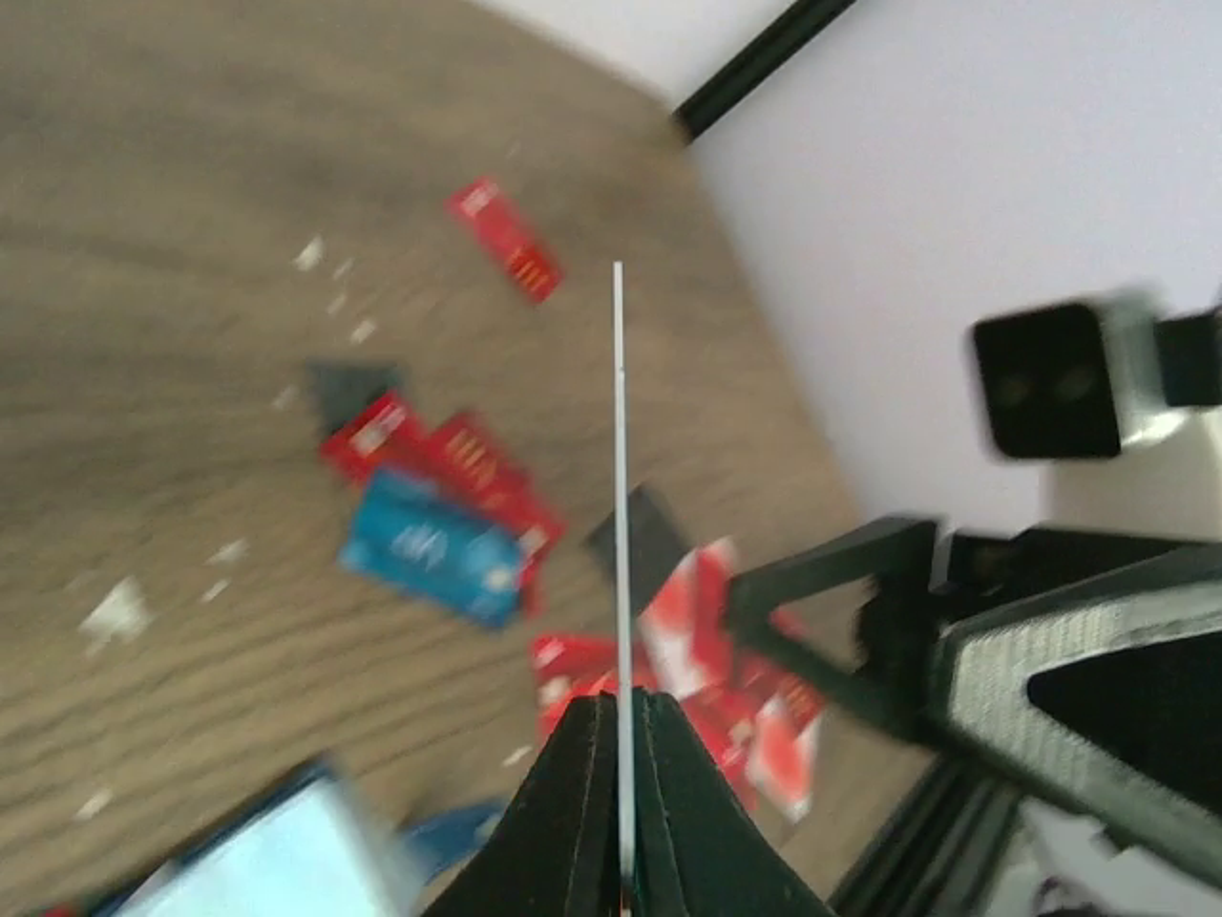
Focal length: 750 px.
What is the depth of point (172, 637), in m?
0.252
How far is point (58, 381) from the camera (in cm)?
26.0
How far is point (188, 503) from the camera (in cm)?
27.4
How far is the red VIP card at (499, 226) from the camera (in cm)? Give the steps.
Physical size ≈ 8.3 cm
Edges: (466, 189), (554, 287)
Size in pixels = sqrt((554 - 466)^2 + (287 - 189)^2) = 132 px
Depth = focal length * physical size / size in pixels = 750 * 8.3 / 132 = 47.2 cm
